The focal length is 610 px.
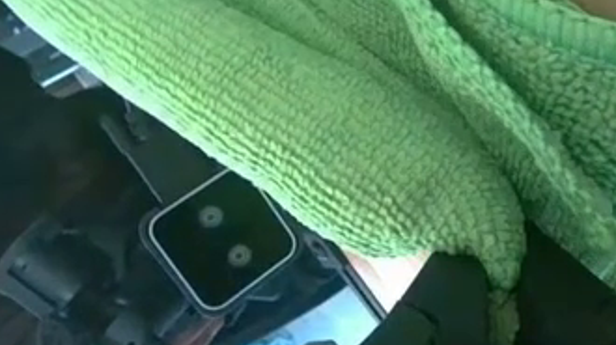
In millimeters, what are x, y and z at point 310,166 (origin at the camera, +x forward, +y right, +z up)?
(103, 1, 1)

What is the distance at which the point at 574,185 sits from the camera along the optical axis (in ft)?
0.30

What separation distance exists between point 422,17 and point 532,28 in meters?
0.02

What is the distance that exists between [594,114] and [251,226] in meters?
0.19

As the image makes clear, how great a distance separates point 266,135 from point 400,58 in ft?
0.09

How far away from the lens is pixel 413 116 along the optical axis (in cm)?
10.2

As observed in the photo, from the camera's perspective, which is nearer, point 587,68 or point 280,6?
point 587,68

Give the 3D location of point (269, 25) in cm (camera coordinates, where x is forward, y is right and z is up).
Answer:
(12.1, -0.7, 2.9)

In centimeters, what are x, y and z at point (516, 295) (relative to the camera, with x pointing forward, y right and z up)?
(7.9, 2.8, -1.7)

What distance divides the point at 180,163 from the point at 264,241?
48 mm

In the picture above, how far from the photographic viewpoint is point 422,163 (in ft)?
0.32

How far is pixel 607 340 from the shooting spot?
0.06 m

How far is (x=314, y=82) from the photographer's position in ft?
0.36

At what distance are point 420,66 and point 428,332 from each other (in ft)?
0.18

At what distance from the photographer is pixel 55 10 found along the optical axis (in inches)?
5.08

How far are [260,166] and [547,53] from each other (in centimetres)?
5.2

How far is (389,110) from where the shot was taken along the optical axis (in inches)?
4.06

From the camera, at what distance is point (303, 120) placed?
0.11m

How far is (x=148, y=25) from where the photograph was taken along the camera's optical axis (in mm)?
120
